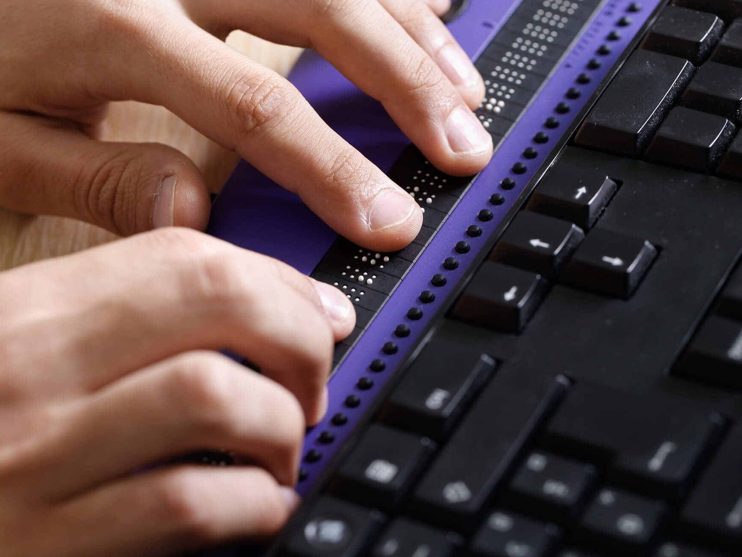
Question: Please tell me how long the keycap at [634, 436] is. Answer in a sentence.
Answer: I'd say 1.3 inches.

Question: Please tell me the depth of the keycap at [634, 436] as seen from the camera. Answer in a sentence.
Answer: The keycap at [634, 436] sits about 10.9 inches away.

